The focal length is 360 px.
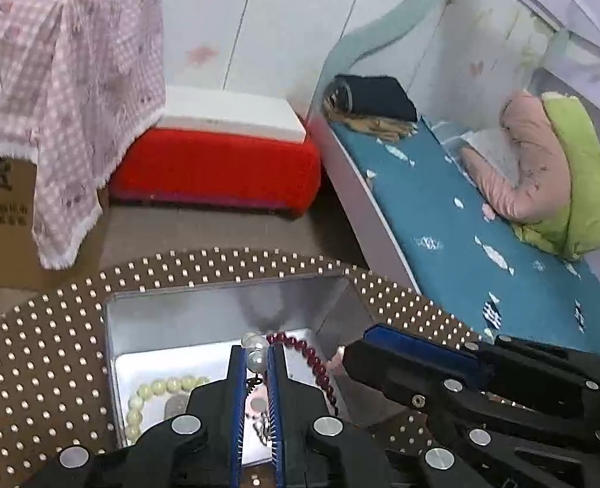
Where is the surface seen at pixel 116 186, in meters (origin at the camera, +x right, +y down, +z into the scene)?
(-0.646, -0.212, 1.158)

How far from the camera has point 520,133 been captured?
1226mm

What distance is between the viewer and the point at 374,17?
50.14 inches

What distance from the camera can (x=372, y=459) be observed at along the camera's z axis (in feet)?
0.218

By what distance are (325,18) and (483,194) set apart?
3.070 feet

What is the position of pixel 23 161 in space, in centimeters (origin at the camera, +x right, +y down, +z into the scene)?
(-61.3, -19.9, 62.5)

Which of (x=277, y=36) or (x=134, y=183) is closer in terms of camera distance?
(x=134, y=183)

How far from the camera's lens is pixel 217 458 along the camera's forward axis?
0.226ft

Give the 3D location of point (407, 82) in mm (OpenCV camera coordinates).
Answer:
(513, -747, 1514)

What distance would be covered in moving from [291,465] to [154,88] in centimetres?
123.0

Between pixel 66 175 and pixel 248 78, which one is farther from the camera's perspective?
pixel 248 78

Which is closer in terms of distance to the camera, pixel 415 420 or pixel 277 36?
pixel 415 420

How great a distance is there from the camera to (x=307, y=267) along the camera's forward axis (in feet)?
1.039

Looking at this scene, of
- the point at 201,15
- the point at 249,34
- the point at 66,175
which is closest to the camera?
the point at 66,175

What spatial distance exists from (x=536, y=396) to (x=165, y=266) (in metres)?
0.259

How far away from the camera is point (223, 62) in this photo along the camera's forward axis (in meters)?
1.297

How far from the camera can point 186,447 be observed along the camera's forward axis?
69 millimetres

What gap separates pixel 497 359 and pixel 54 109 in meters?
0.702

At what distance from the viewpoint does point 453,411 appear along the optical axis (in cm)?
10.1

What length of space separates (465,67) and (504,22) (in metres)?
0.350

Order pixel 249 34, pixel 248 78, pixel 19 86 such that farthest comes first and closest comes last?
pixel 248 78 > pixel 249 34 > pixel 19 86

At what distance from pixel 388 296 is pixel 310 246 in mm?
1121

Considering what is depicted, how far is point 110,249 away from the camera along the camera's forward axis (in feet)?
3.690
